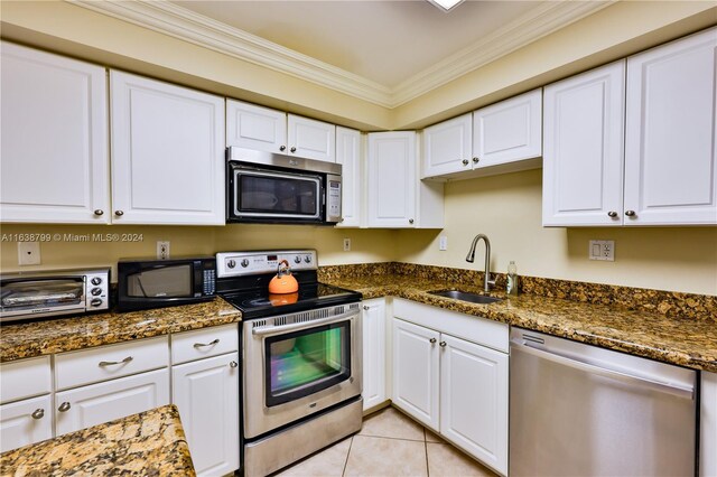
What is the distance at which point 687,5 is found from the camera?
1234mm

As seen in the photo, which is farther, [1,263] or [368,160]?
[368,160]

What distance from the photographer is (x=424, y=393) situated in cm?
204

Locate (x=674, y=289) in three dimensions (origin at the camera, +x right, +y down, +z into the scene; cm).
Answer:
(153, 25, 156)

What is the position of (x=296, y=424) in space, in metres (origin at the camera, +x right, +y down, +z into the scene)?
(-0.35, 1.05, 1.81)

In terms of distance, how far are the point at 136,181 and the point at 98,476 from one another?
4.97ft

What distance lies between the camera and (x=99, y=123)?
1551mm

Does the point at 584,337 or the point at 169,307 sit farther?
the point at 169,307

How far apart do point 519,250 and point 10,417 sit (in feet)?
8.56

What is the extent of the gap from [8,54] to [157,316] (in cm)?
128

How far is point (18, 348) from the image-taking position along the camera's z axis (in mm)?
1161

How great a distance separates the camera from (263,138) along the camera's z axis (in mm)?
2037

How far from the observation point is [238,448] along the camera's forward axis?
1.66 m

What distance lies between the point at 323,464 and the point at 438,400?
0.76 meters

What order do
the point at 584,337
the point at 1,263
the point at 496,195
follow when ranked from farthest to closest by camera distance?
1. the point at 496,195
2. the point at 1,263
3. the point at 584,337

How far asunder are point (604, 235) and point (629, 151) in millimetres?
516

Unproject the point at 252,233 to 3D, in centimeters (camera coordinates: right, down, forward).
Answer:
(-76, -4, 230)

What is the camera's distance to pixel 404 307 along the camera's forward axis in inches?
85.7

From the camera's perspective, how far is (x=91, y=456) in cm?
55

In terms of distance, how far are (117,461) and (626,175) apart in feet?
6.52

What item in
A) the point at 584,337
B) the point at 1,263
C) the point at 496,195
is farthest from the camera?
the point at 496,195

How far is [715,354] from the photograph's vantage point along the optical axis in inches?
42.4

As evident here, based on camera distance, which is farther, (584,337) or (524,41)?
(524,41)
